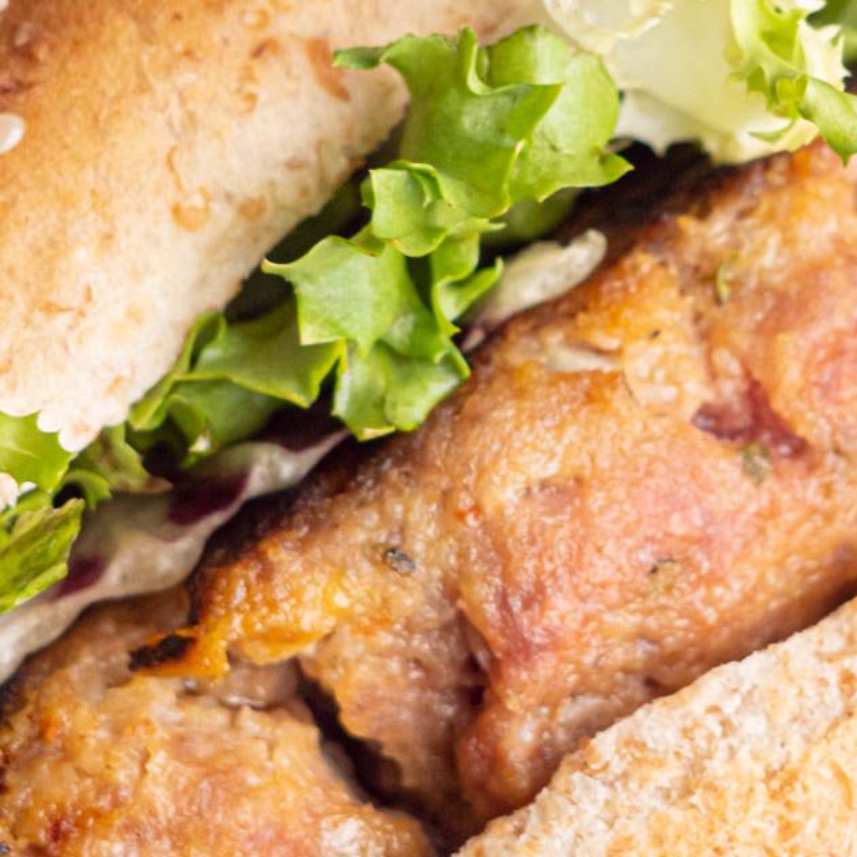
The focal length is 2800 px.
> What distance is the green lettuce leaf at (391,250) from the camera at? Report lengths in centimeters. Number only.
19.6
